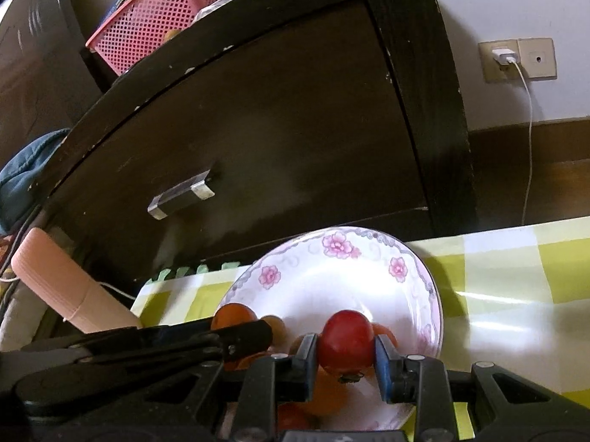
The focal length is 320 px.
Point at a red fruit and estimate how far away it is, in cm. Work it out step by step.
Location: (346, 342)
Opposite edges: (344, 310), (346, 374)
Span in pixels = √((346 - 344)² + (374 - 310)²) = 64 px
Physical span ≈ 3.0 cm
Distance from the camera = focal length · physical span / span in pixels = 320 · 3.0 / 64 = 15.0 cm
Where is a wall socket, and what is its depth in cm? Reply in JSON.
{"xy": [535, 51], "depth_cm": 44.7}
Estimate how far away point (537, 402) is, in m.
0.062
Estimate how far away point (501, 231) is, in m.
0.223
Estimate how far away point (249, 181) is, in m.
0.289
